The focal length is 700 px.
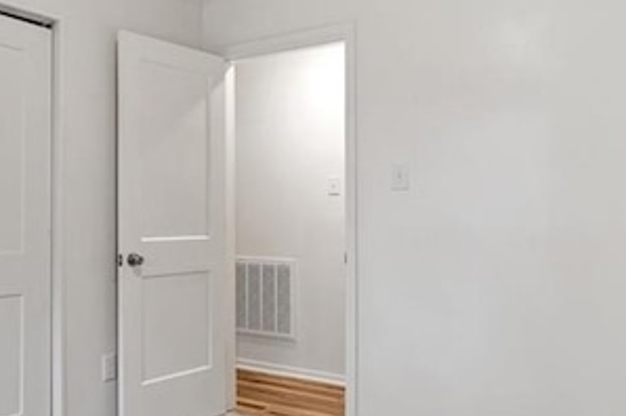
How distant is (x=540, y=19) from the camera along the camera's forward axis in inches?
120

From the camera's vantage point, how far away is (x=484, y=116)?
3.16 metres

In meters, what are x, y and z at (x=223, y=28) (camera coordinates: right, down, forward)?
(-0.51, -1.01, 3.87)

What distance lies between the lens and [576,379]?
297cm

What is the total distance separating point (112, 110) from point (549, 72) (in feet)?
6.24

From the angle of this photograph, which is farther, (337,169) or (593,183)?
(337,169)

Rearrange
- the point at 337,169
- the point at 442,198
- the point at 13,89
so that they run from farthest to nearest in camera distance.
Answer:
1. the point at 337,169
2. the point at 442,198
3. the point at 13,89

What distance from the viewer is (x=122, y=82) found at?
3.17 metres

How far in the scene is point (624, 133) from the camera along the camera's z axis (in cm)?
288

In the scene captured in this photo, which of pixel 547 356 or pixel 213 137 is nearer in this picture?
pixel 547 356

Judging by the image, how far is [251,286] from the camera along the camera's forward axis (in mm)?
4997

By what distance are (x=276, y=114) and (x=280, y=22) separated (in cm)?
129

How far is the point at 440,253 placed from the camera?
128 inches

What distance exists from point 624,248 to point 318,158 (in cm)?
228

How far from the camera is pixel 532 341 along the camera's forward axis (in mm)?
3056

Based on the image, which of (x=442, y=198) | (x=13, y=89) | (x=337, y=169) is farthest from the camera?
(x=337, y=169)

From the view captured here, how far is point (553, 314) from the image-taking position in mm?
3016

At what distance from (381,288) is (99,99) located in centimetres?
160

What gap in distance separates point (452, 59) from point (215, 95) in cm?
125

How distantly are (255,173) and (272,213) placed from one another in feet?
1.05

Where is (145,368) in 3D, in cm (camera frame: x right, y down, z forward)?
(-81, 78, 327)

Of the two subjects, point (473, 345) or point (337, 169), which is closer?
point (473, 345)

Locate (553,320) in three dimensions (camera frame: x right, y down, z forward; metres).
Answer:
(0.94, 0.45, 3.02)
